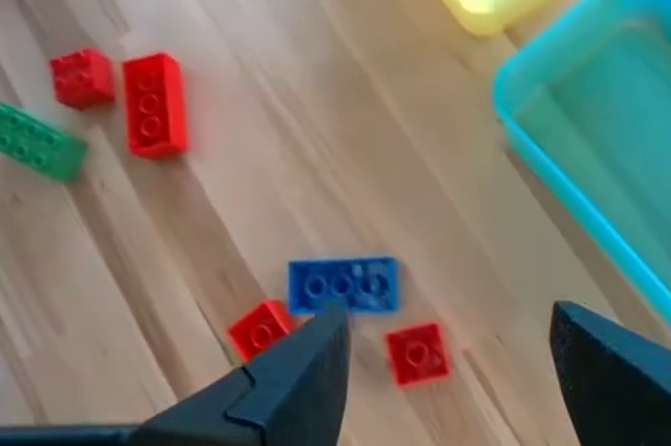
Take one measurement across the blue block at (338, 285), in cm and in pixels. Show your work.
Physical size ≈ 6.7 cm
Edge pixels: (287, 286), (397, 284)
Size in pixels = √((397 − 287)² + (286 − 284)²) = 110 px
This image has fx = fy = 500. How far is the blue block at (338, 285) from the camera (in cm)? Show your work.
Depth = focal length × physical size ÷ size in pixels = 500 × 6.7 ÷ 110 = 30.5 cm
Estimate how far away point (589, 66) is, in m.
0.31
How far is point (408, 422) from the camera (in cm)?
30.5
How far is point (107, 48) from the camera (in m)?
0.36
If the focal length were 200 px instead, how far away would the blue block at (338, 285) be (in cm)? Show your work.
Depth = focal length × physical size ÷ size in pixels = 200 × 6.7 ÷ 110 = 12.2 cm
